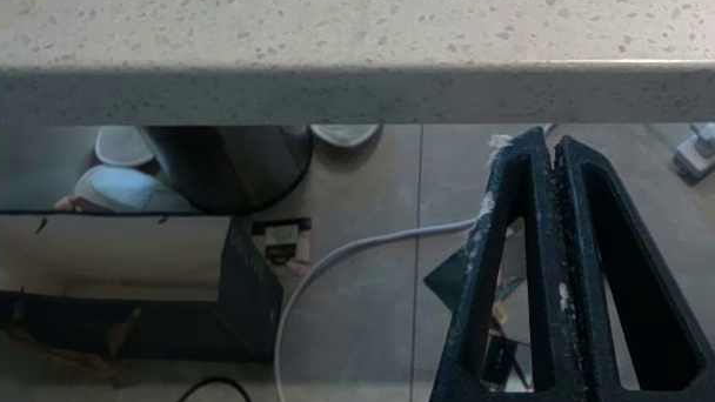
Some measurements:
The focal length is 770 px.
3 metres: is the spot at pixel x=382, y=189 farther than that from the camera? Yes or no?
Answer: no
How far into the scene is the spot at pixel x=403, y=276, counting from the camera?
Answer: ~1.146 metres
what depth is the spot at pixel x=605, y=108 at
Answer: ~0.276 metres
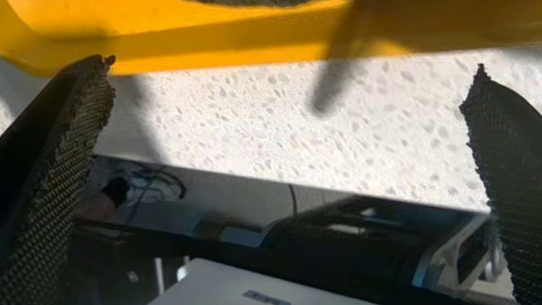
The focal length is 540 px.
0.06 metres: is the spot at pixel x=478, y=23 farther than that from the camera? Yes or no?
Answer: yes
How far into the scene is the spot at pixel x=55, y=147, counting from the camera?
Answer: ~0.091 metres
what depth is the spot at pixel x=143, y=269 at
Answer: ~0.496 metres
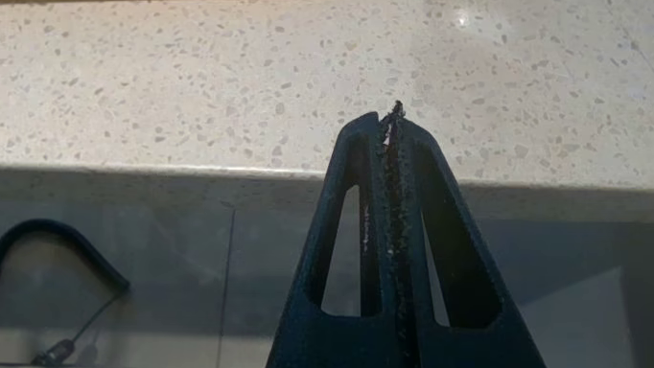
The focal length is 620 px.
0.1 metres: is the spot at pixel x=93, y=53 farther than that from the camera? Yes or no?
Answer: yes
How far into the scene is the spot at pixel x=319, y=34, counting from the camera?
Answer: ~0.229 metres
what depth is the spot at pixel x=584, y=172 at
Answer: ~0.211 metres
